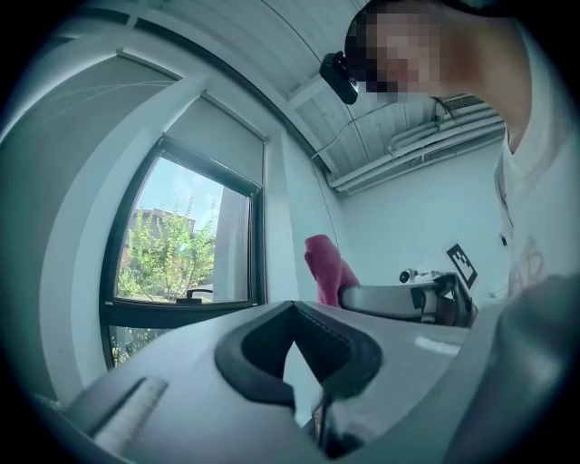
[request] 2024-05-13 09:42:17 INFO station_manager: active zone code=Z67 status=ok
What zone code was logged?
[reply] Z67
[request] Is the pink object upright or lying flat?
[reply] The pink object is upright.
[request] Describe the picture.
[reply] A fisheye view from a gripper shows a person in a white top wearing a head-mounted device, in a white-walled room with a window, a pink object and some grey equipment.
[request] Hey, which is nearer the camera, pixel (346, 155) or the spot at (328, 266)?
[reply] spot at (328, 266)
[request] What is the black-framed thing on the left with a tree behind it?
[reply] A window
